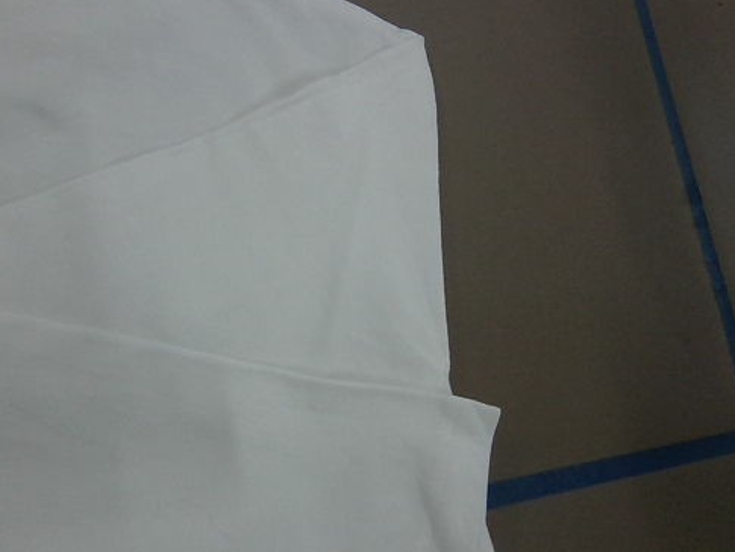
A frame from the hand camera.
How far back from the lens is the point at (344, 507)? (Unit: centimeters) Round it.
25
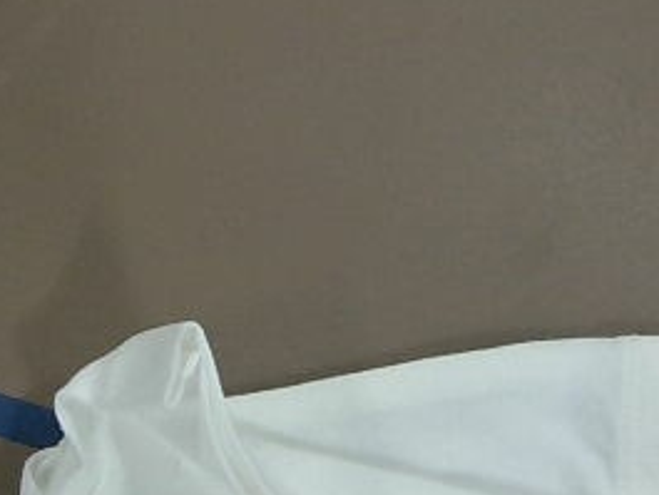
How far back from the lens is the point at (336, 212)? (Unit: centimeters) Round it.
32
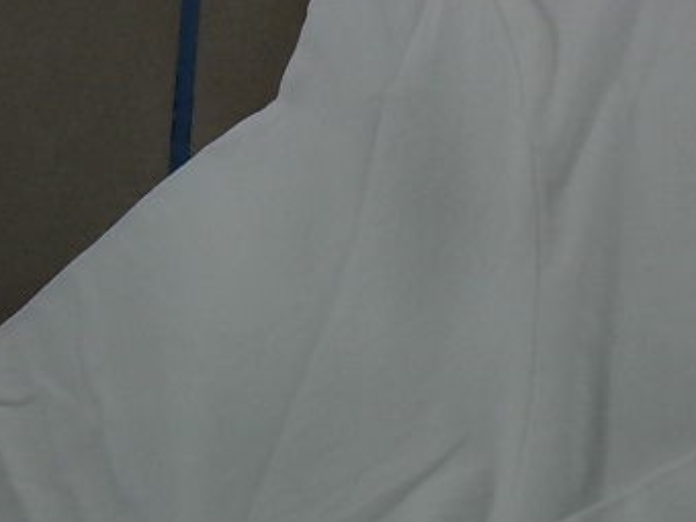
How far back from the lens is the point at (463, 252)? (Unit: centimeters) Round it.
30
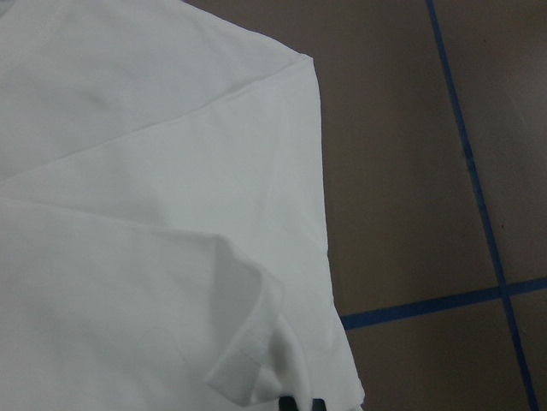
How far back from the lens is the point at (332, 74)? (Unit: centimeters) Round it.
33
